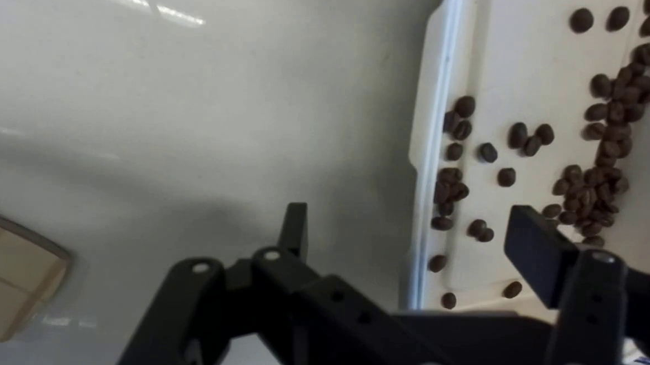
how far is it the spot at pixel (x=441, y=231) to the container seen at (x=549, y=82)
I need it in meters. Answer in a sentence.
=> The estimated distance from the container seen at (x=549, y=82) to the spot at pixel (x=441, y=231) is 0.091 m.
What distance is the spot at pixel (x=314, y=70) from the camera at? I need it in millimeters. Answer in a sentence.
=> The spot at pixel (x=314, y=70) sits 181 mm from the camera.
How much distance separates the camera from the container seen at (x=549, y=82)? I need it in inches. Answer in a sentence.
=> The camera sees the container seen at (x=549, y=82) at a depth of 7.7 in.
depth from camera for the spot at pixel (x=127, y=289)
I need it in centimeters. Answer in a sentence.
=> Relative to the camera, the spot at pixel (x=127, y=289) sits at a depth of 21.2 cm.
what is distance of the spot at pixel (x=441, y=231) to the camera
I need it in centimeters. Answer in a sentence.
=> In this image, the depth of the spot at pixel (x=441, y=231) is roughly 22.4 cm.
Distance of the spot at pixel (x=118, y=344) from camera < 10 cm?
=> No
